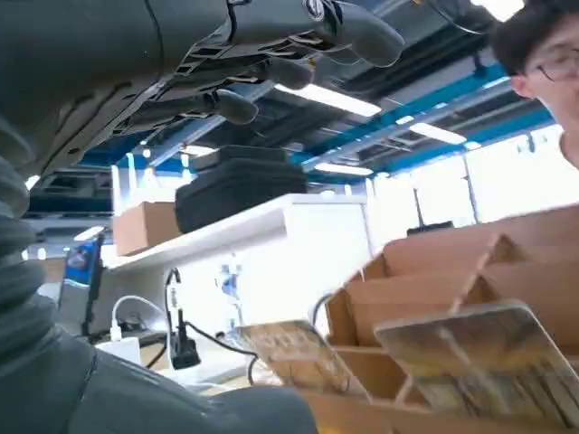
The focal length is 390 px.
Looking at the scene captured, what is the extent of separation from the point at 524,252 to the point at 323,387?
16.0 centimetres

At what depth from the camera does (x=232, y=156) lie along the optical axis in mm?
825

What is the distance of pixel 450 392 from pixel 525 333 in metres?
0.04

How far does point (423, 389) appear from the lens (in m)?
0.14

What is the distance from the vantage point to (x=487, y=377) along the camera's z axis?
0.384 ft

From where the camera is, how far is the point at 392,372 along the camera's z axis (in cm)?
18.8

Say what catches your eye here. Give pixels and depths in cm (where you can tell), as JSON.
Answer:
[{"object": "patterned cards", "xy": [482, 366], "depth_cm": 11.6}, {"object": "box", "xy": [551, 227]}]

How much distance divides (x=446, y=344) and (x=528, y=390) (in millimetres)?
26

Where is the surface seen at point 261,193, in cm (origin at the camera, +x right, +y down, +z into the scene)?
(-5.6, -5.0, 81.9)

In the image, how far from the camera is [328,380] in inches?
6.74

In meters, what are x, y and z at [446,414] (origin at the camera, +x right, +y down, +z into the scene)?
(0.056, 0.071, 0.135)

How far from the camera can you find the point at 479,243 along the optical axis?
0.26 metres

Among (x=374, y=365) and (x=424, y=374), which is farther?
(x=374, y=365)

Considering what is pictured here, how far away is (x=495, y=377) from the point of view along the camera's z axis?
11.5 centimetres

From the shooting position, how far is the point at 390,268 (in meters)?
0.30

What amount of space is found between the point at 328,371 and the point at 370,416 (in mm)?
25
